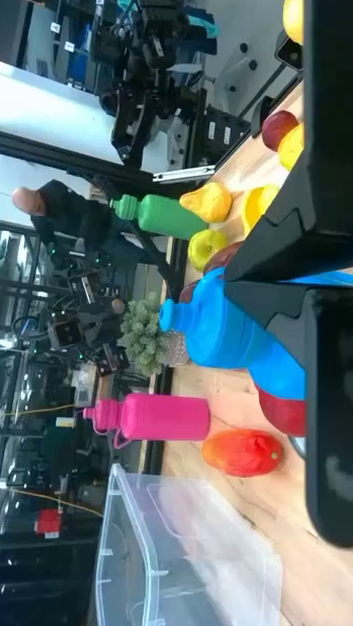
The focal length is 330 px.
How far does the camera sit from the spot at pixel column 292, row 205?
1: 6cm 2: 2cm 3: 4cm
1
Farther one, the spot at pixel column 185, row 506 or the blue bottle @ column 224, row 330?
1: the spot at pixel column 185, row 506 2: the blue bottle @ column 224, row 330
1
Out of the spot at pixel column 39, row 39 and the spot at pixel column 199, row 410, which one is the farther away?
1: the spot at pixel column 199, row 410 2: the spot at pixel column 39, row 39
2
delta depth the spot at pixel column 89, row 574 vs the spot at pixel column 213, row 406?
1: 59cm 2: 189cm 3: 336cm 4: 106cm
3
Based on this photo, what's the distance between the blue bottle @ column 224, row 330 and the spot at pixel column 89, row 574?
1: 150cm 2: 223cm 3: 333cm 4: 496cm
4
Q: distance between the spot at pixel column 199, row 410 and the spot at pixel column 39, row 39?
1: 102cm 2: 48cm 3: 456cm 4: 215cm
3
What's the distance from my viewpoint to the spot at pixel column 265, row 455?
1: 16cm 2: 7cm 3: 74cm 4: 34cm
4
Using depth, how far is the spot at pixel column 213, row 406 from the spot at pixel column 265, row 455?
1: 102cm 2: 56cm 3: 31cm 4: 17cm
4
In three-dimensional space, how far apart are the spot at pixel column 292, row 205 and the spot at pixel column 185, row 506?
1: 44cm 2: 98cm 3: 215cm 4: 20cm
1
